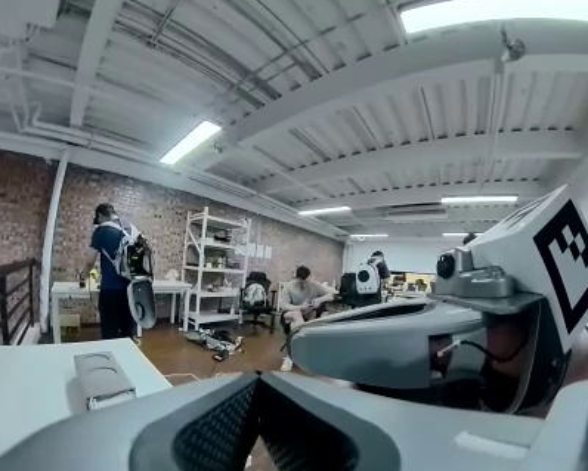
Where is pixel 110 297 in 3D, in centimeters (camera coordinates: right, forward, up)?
(-154.3, 144.7, -49.1)

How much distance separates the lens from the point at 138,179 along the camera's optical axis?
2.840m

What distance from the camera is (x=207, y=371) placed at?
6.085 ft

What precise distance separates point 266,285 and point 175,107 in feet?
10.099

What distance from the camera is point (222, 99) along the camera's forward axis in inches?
87.62

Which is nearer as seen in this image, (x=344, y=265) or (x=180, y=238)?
(x=180, y=238)

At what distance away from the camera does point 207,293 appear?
3.133 meters

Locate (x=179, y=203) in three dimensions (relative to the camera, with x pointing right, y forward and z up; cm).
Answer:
(-187.1, 339.8, 58.2)

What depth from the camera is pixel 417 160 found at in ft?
9.445

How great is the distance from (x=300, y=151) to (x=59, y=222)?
3.506m

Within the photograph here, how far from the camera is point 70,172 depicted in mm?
2049

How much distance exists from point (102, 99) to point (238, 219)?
304.0 cm

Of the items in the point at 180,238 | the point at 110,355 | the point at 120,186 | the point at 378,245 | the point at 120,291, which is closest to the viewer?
the point at 110,355

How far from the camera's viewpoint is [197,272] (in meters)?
3.396

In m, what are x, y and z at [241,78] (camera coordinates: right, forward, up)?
(-0.457, 1.947, 1.544)

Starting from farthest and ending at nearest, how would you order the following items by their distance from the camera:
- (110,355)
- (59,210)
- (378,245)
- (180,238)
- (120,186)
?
(378,245) → (180,238) → (120,186) → (59,210) → (110,355)

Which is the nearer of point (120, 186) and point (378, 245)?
point (120, 186)

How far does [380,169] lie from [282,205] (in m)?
2.229

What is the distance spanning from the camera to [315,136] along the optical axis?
116.87 inches

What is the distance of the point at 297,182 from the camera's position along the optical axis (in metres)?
3.835

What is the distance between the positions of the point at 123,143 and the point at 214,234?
1928mm

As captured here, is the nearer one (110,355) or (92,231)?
(110,355)

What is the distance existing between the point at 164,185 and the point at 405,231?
499.5 centimetres
